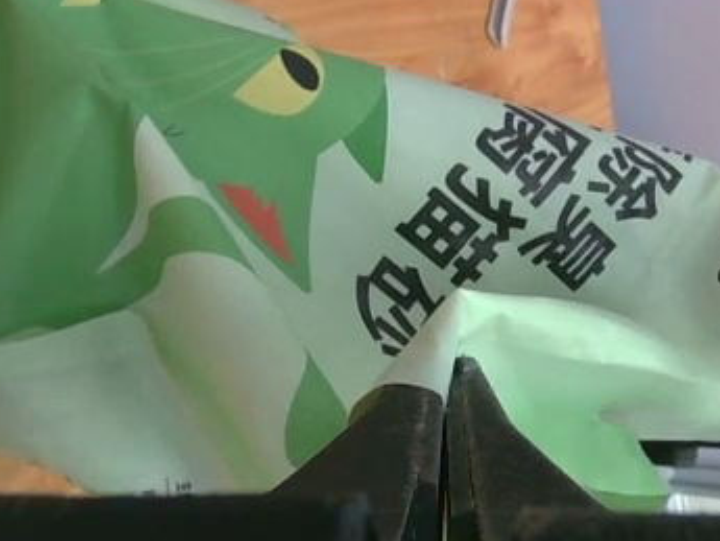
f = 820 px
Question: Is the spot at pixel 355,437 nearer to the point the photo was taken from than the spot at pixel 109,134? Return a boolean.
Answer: true

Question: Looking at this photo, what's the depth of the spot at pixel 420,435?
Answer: 10.0 centimetres

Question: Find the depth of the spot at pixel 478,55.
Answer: 54.0 centimetres

